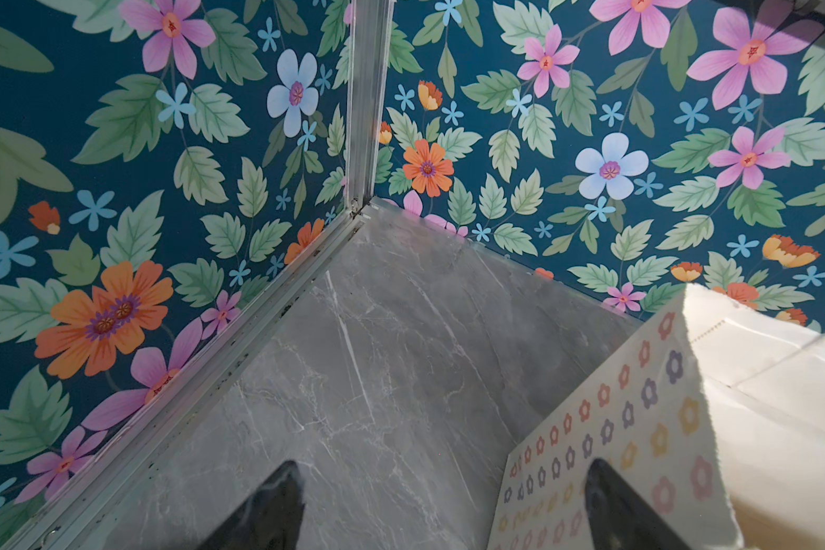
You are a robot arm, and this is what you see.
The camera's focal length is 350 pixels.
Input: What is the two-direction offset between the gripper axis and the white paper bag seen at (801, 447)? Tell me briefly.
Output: You'd move 9.0 inches right and 4.0 inches down.
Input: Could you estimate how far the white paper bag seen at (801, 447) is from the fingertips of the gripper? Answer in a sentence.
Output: From the end effector fingertips to the white paper bag it is 10.5 inches.
